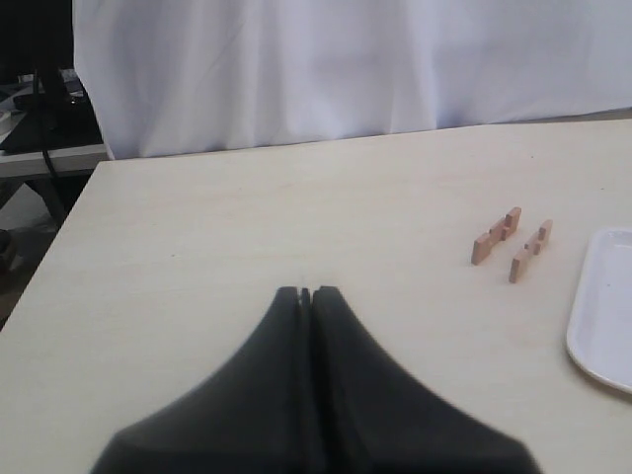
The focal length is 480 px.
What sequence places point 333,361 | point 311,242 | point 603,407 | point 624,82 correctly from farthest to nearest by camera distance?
1. point 624,82
2. point 311,242
3. point 603,407
4. point 333,361

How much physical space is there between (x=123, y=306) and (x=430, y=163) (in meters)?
0.384

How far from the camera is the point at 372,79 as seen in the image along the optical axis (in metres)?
0.648

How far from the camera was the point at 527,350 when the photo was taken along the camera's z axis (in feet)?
1.116

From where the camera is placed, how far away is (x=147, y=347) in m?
0.378

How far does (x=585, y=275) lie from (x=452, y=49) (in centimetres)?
35.8

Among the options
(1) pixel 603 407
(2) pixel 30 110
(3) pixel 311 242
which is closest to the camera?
(1) pixel 603 407

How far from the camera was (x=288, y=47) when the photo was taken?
0.613 meters

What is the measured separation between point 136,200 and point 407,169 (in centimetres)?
32.7

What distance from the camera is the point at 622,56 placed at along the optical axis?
2.100 feet

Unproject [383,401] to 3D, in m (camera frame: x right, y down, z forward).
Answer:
(0.010, 0.026, 0.069)

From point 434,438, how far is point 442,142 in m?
0.624

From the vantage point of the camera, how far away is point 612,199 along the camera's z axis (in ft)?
1.629

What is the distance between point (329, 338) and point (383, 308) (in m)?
0.307

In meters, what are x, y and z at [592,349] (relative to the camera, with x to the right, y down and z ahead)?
(0.189, 0.091, 0.333)

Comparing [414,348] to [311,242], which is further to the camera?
[311,242]

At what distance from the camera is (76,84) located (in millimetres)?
737

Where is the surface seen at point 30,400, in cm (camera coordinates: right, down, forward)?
(-19.9, 13.0, 34.4)

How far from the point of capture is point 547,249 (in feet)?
1.433

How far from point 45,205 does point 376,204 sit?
0.611 m

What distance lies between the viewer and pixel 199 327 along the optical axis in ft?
1.280

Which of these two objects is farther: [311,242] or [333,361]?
[311,242]
